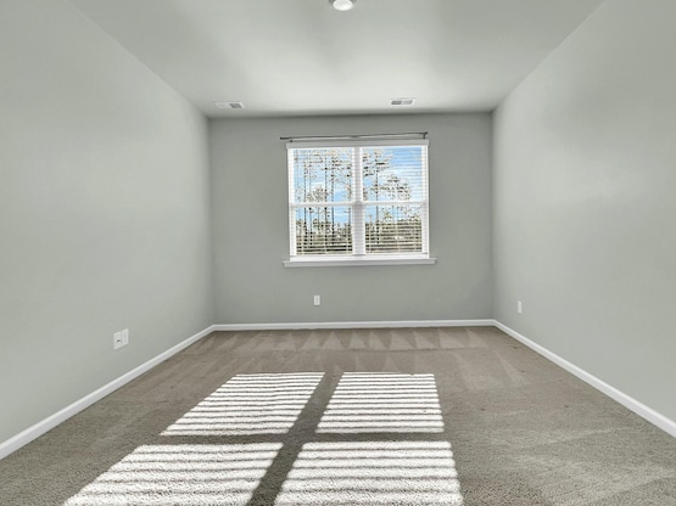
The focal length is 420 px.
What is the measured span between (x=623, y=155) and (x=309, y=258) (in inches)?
131

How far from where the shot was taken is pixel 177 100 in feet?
13.5

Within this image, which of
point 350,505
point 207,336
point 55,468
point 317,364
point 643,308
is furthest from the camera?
point 207,336

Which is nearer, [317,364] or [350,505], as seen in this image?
[350,505]

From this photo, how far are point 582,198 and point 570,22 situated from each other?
1205 millimetres

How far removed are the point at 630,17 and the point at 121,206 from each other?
348 cm

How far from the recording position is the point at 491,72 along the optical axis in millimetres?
3708

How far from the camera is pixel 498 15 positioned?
2.77 m

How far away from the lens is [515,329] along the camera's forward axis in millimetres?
4270

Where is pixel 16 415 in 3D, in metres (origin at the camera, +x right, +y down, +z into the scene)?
(-1.59, 0.81, 2.15)

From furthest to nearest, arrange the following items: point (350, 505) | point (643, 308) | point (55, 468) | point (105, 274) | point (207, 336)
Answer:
1. point (207, 336)
2. point (105, 274)
3. point (643, 308)
4. point (55, 468)
5. point (350, 505)

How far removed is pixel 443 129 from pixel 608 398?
3.34 meters

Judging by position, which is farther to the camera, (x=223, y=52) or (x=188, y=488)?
(x=223, y=52)

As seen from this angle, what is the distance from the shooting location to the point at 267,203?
5.00 meters

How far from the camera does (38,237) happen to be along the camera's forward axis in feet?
7.59

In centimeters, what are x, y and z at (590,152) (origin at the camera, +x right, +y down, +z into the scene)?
(170, -68, 280)

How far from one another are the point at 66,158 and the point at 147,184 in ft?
3.27

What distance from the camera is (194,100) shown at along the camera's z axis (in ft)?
14.3

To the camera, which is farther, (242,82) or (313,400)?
(242,82)

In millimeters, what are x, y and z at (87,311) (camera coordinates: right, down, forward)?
(-1585, 374, 2723)

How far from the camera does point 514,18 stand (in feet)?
9.22

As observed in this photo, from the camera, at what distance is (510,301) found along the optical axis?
440 centimetres

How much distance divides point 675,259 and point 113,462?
9.34 feet
